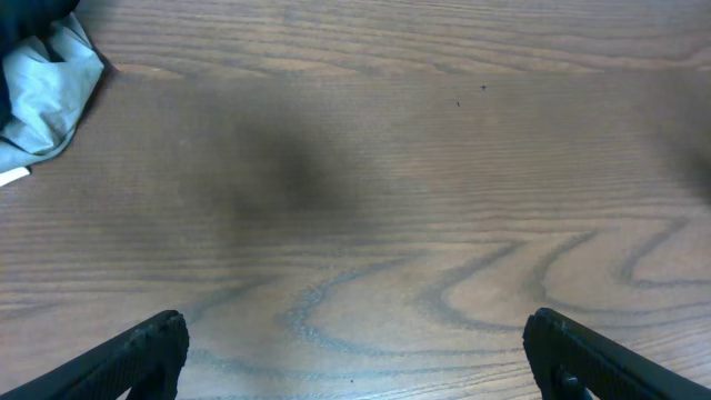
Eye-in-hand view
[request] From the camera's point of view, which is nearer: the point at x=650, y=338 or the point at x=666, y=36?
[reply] point at x=650, y=338
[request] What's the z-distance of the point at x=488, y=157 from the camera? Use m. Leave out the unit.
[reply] 0.347
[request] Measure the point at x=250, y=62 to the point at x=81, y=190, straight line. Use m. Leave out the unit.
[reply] 0.174
